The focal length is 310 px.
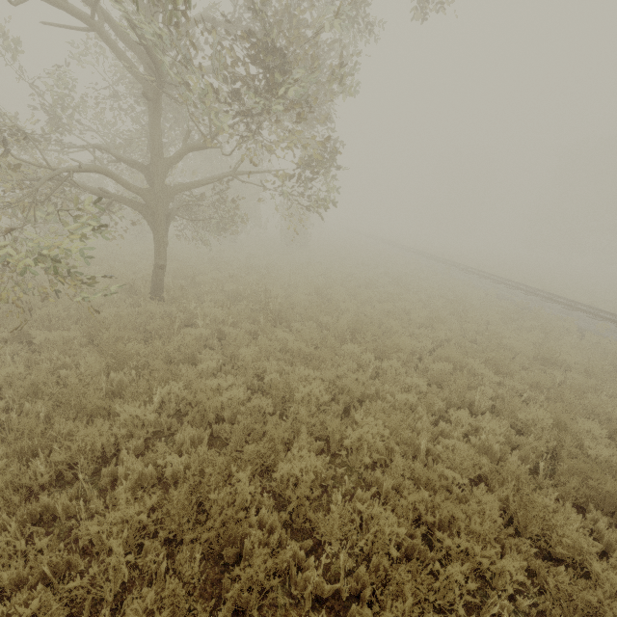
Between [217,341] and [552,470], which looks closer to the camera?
[552,470]

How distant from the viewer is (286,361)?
7402 mm

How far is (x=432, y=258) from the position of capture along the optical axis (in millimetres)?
26875

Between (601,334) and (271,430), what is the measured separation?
1530 centimetres

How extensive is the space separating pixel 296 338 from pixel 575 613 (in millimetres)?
6569

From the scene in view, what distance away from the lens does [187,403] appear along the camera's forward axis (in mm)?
5641

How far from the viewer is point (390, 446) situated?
5195 millimetres

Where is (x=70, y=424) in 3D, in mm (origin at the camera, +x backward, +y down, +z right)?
(-4383, 1650, -3376)

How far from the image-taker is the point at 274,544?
336 centimetres

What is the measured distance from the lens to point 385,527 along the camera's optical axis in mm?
3482

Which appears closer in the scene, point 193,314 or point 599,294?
point 193,314

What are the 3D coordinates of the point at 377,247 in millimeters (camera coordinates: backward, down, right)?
(-30562, -6065, 6829)

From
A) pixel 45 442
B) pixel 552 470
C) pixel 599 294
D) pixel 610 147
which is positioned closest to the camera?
pixel 45 442

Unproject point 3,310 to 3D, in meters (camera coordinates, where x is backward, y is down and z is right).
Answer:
(-7.65, 0.06, -7.57)

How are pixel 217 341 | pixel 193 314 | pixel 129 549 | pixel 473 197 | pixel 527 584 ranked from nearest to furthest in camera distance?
pixel 129 549, pixel 527 584, pixel 217 341, pixel 193 314, pixel 473 197

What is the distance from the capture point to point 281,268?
16641 millimetres

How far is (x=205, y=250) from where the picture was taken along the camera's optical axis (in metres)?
17.4

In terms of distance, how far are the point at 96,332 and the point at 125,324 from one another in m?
0.73

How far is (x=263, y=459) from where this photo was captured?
4.32m

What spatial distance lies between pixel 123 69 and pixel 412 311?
12689 millimetres

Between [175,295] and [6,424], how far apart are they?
5.37 m

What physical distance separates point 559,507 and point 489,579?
183 cm

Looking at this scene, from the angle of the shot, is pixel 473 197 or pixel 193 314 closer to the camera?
pixel 193 314
